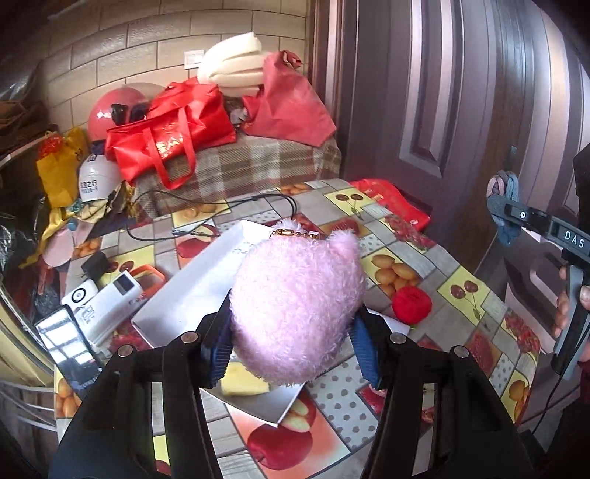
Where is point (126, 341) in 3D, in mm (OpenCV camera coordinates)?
(-273, 165, 273)

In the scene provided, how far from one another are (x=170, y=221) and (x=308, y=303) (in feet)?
1.821

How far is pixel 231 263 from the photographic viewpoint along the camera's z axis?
423 mm

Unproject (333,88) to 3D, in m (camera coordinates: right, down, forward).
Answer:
(0.163, -0.602, 0.740)

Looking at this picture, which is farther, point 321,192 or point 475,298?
point 321,192

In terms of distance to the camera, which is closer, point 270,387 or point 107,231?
point 270,387

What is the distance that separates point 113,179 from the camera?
586 mm

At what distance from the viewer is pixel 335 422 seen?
0.215 meters

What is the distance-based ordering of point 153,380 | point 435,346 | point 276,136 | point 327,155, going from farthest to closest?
point 327,155 → point 276,136 → point 435,346 → point 153,380

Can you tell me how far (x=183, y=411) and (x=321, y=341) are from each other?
0.060 metres

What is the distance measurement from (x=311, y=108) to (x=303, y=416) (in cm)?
79.0

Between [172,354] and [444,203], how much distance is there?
859mm

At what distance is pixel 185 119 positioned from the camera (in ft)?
1.690

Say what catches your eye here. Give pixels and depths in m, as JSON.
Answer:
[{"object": "white tray", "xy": [192, 287], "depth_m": 0.369}]

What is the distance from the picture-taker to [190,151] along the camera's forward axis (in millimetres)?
549

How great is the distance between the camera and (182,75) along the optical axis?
666mm

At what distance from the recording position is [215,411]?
21.7 centimetres

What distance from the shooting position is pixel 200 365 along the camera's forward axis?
0.068m
